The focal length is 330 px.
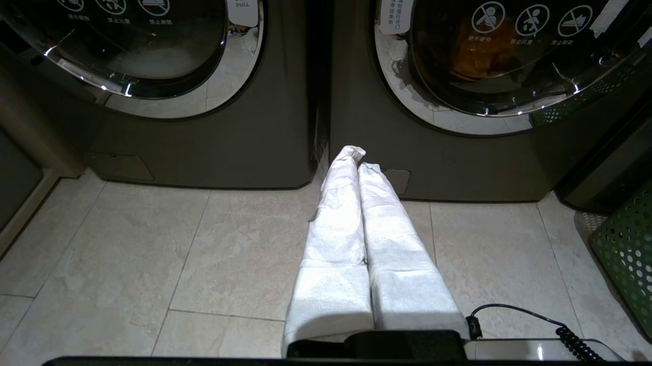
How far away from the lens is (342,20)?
634 millimetres

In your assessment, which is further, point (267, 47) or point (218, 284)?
point (218, 284)

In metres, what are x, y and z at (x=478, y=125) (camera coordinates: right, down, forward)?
(0.349, -0.149, 0.765)

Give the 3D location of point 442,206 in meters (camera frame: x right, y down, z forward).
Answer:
(0.369, 0.052, 1.065)

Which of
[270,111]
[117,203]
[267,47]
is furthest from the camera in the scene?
[117,203]

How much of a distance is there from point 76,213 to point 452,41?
1187mm

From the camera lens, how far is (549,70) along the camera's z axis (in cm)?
67.0

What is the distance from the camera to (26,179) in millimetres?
1022

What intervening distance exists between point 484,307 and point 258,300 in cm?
59.9

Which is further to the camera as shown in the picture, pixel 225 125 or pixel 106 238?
pixel 106 238

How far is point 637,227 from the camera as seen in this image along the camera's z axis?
0.808m

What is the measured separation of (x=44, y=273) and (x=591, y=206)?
5.367ft

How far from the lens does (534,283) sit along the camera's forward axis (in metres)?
0.911

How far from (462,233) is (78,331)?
1.088m

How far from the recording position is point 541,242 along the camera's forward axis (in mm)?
983

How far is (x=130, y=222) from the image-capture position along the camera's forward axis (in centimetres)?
104.3

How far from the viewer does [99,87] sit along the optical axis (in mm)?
751

